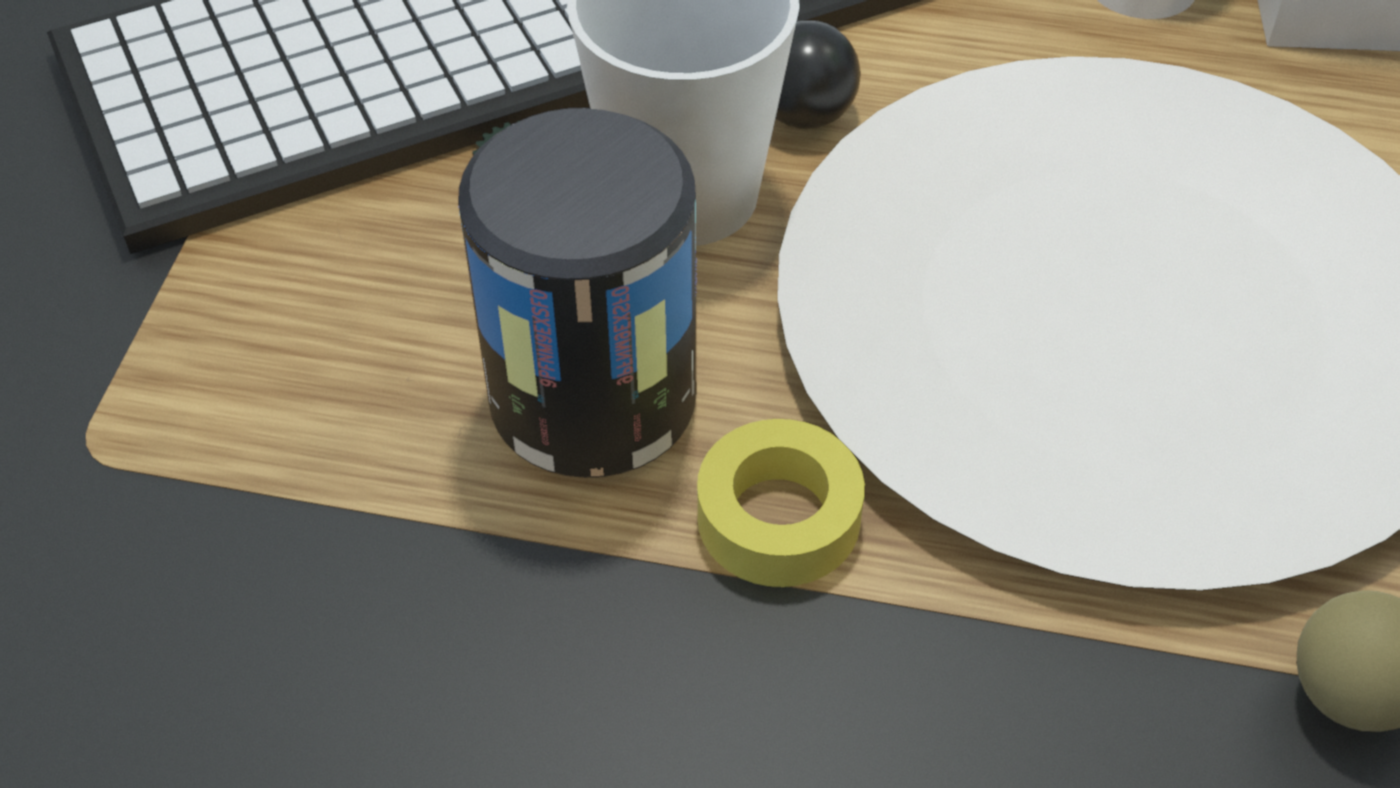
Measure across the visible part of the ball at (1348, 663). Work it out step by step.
Physical size ≈ 4.0 cm
Edge pixels: (1348, 593), (1348, 727)
Size in pixels = 727 - 593 = 134 px
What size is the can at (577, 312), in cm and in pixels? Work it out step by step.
Physical size ≈ 12.5 cm
Edge pixels: (576, 108), (579, 476)
Size in pixels = sqrt((579 - 576)^2 + (476 - 108)^2) = 368 px
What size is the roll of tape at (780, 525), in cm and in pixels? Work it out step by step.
Physical size ≈ 5.9 cm
Edge pixels: (780, 419), (780, 586)
Size in pixels = 586 - 419 = 167 px
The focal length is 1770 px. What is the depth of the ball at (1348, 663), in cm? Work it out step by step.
Depth = focal length * physical size / size in pixels = 1770 * 4.0 / 134 = 52.8 cm
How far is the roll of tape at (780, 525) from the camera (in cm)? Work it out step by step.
Depth = focal length * physical size / size in pixels = 1770 * 5.9 / 167 = 62.5 cm
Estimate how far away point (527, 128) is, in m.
0.564
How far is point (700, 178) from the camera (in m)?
0.647
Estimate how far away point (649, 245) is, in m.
0.535
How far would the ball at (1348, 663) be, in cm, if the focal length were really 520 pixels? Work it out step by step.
Depth = focal length * physical size / size in pixels = 520 * 4.0 / 134 = 15.5 cm
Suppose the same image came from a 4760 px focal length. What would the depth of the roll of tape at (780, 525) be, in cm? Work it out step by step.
Depth = focal length * physical size / size in pixels = 4760 * 5.9 / 167 = 168.2 cm
